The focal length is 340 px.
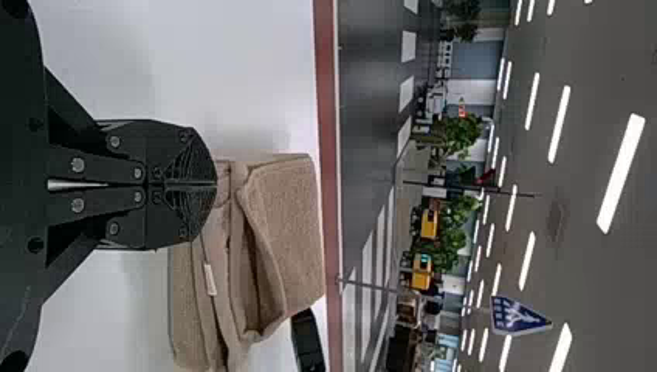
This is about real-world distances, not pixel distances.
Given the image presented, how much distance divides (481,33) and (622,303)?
39.847 feet

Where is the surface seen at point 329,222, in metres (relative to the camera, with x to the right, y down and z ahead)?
(0.006, 0.385, 3.420)

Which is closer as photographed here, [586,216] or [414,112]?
[586,216]

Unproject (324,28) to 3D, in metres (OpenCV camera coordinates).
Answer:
(-0.034, -1.307, 2.802)

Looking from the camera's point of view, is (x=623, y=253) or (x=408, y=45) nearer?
(x=623, y=253)

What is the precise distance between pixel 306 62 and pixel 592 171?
5.004 m

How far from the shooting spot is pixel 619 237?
3.374m

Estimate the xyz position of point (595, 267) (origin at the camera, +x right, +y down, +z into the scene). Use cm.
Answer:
(306.4, 95.1, 380.9)

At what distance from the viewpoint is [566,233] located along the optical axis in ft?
15.768

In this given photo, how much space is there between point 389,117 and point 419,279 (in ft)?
13.521

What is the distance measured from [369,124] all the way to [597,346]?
361.3cm

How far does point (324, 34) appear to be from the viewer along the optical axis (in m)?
2.818

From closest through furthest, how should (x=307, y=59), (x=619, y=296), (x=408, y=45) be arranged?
(x=307, y=59), (x=619, y=296), (x=408, y=45)

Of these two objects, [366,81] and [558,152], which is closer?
[366,81]

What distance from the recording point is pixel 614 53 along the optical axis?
3.942 m

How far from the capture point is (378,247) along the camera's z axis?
19.565 ft

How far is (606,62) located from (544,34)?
12.791 feet

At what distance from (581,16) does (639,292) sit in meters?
4.384

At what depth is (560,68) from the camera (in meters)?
6.011

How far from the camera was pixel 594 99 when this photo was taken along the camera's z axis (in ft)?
14.307

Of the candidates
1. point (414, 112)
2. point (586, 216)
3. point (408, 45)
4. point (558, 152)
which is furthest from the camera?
point (414, 112)

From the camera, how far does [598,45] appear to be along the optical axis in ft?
14.451

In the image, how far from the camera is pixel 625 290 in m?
3.171
